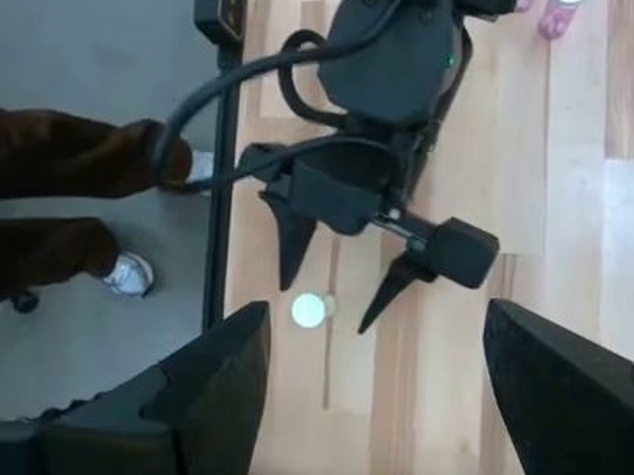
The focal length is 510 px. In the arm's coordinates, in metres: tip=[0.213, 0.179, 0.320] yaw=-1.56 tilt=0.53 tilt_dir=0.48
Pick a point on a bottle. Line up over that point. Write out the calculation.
Bottle: pixel (312, 311)
Spot straight below the gripper: (444, 299)
Offset right in the picture ≈ -0.097 m
Offset up in the picture ≈ -0.009 m
Picture right, in the arm's axes = (cos(yaw), sin(yaw)) = (cos(-1.56), sin(-1.56)) = (0.011, -1.000)
Picture up, in the arm's axes = (-sin(yaw), cos(yaw)) = (1.000, 0.011)
Move = offset right × picture right + offset up × picture up = -0.097 × (0.011, -1.000) + (-0.009) × (1.000, 0.011) = (-0.010, 0.097) m
Target = tip + move = (0.213, 0.179) + (-0.010, 0.097) = (0.203, 0.276) m
Length of the move = √((-0.010)² + 0.097²) = 0.098 m
Lined up already (within 0.02 m)? 0.098 ≥ 0.02, so no
